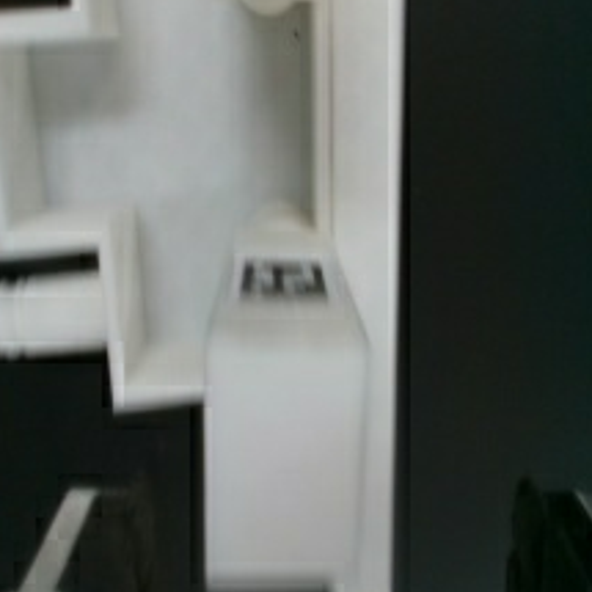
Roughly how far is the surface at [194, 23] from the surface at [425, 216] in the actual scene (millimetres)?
I'd say 91 millimetres.
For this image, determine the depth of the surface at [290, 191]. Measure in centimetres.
Estimated at 15.7 centimetres.
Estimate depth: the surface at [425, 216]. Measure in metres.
It's 0.163 metres away.
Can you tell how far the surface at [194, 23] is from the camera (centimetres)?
14.6 centimetres or so.
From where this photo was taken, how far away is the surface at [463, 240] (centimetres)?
16.6 centimetres or so.
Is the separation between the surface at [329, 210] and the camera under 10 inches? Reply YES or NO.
YES
